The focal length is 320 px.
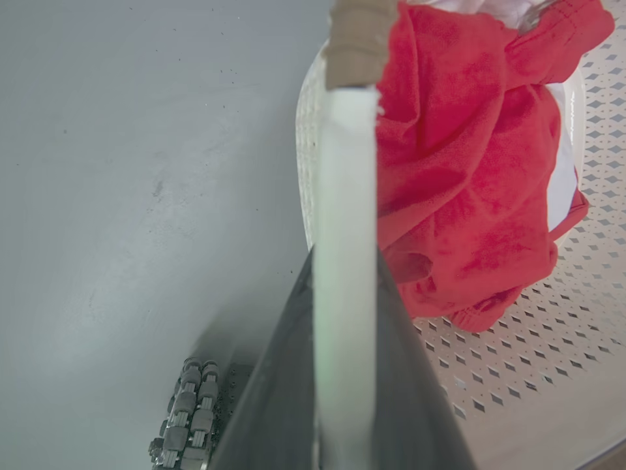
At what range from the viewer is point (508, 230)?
17.8 centimetres

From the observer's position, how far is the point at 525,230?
181mm

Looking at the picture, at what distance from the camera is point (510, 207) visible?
16.7 cm

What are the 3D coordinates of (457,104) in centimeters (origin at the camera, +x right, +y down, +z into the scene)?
(6.8, -6.2, 14.2)

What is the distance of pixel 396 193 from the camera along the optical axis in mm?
152

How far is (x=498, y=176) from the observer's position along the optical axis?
0.161m

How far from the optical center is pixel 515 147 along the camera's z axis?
159mm

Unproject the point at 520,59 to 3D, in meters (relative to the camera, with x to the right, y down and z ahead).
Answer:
(0.112, -0.095, 0.155)

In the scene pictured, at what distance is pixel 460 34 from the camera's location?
138mm

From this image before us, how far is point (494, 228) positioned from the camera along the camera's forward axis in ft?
0.573

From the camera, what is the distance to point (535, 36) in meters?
0.154
